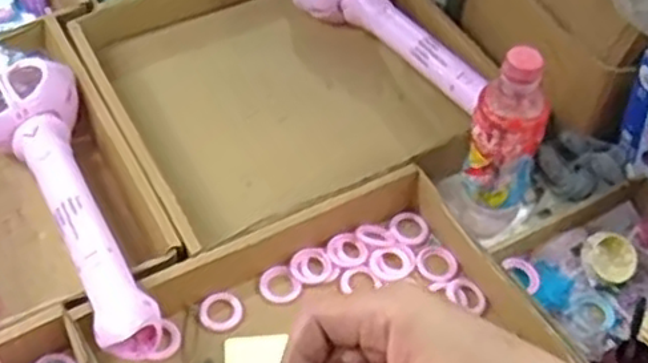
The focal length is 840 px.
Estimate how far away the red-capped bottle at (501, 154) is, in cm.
74.7
